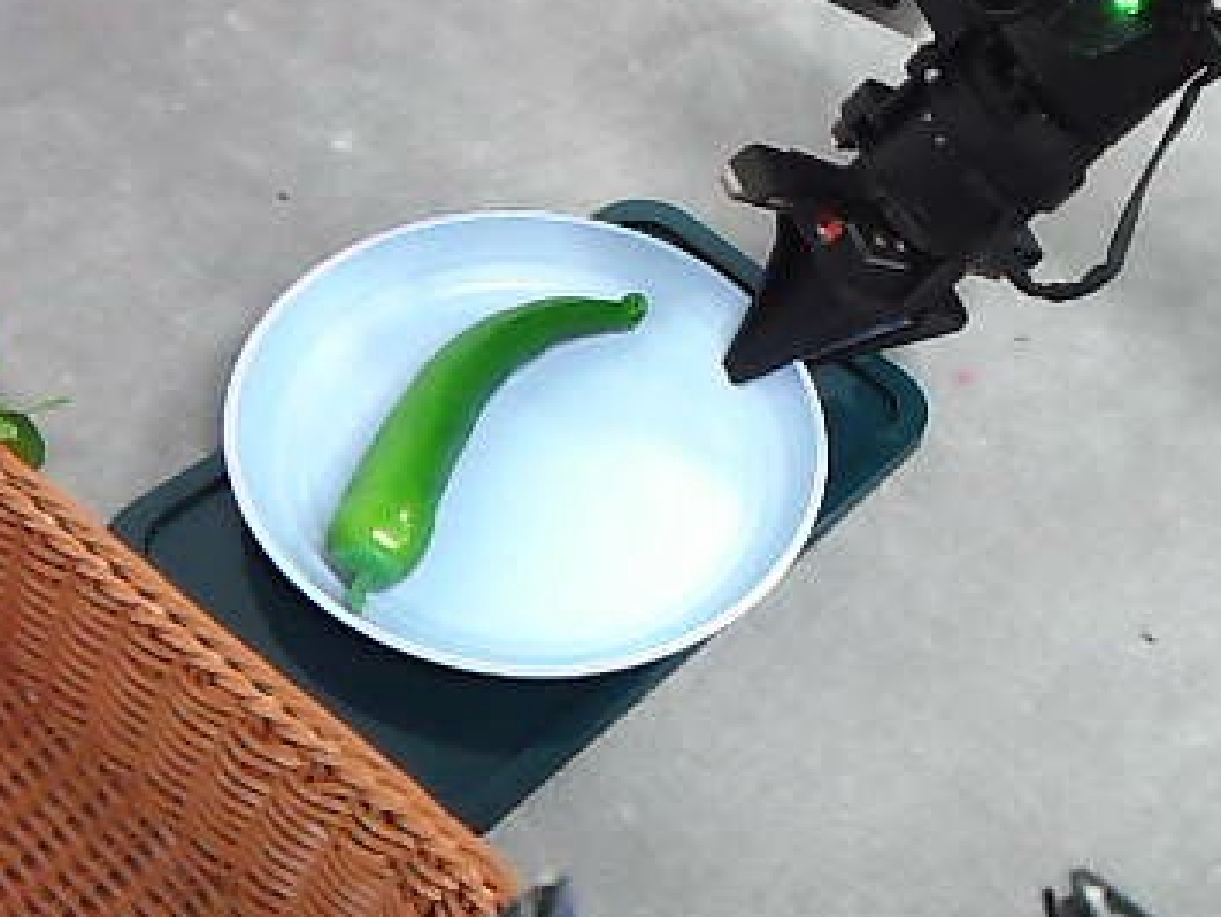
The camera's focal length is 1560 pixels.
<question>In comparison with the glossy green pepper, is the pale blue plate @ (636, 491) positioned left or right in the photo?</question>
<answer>right</answer>
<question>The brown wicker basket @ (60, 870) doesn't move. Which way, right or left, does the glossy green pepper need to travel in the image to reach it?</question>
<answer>left</answer>
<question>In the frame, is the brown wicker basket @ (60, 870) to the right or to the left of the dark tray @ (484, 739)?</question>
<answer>left</answer>
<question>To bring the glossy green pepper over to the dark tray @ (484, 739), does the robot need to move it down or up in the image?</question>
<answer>down</answer>
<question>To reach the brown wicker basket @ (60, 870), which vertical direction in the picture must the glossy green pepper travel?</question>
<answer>down</answer>
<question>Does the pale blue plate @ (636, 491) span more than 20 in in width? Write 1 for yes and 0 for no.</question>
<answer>0</answer>
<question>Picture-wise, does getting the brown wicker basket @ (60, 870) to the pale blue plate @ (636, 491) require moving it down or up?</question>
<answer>up</answer>
